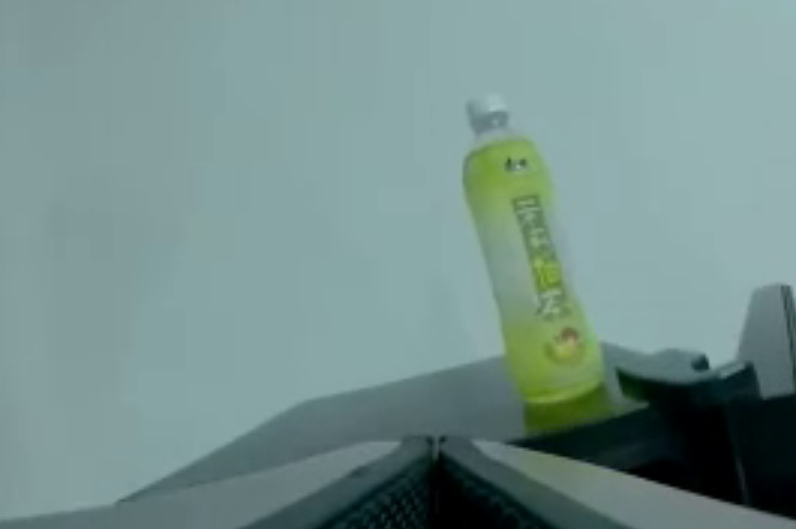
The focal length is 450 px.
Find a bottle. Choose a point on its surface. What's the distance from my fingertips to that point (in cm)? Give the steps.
Where the fingertips would meet: pixel (404, 426), depth ≈ 10.7 cm
Bottle: pixel (509, 190), depth ≈ 29.6 cm
Forward = object depth − fingertip depth = 29.6 − 10.7 = 18.9 cm
Right of the fingertips ≈ 5.7 cm
Down from the fingertips ≈ -6.8 cm
Total distance = √(forward² + right² + down²) = √(18.9² + 5.7² + (-6.8)²) = 20.9 cm
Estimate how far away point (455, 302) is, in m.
0.639
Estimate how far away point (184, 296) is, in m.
0.634
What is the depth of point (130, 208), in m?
0.657
